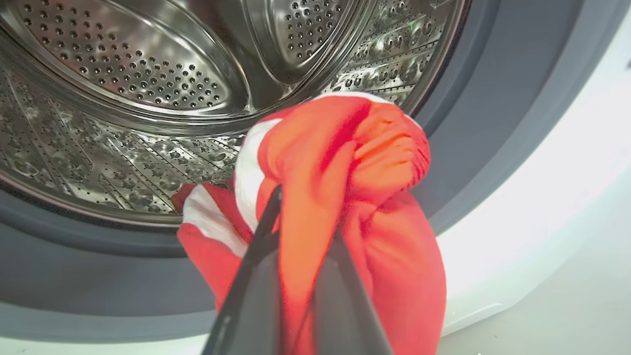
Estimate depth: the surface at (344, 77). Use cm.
Around 50.2 cm.

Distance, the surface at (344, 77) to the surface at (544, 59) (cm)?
Around 38.3 cm.

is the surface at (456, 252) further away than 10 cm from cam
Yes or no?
Yes.

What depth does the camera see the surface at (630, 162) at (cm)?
Around 19.5 cm.

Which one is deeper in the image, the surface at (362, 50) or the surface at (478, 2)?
The surface at (362, 50).

